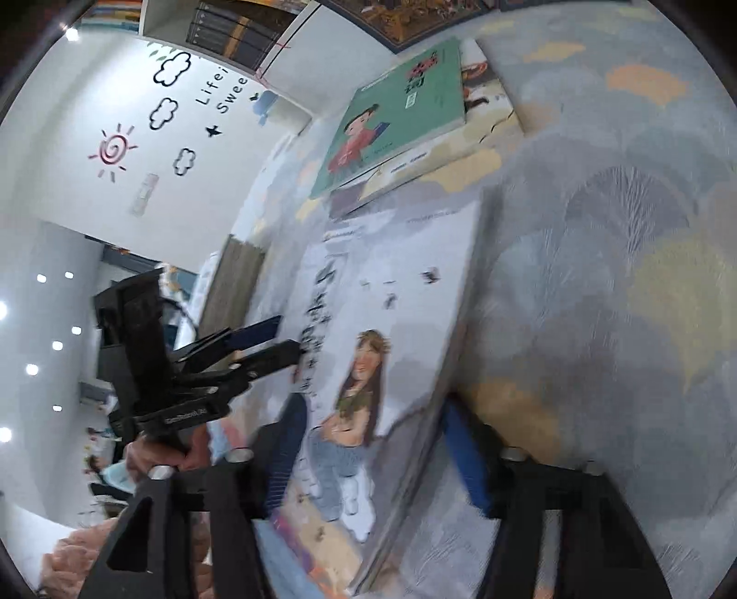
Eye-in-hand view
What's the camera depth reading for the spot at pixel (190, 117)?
Roughly 1094 millimetres.

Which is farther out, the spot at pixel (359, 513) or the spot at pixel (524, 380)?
The spot at pixel (359, 513) is deeper.

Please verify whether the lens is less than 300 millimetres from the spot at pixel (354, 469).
Yes

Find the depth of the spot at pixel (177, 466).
I'd estimate 176 millimetres.

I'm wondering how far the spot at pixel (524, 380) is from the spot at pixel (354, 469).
They're about 99 millimetres apart.

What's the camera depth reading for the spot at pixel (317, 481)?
The depth is 161 millimetres.

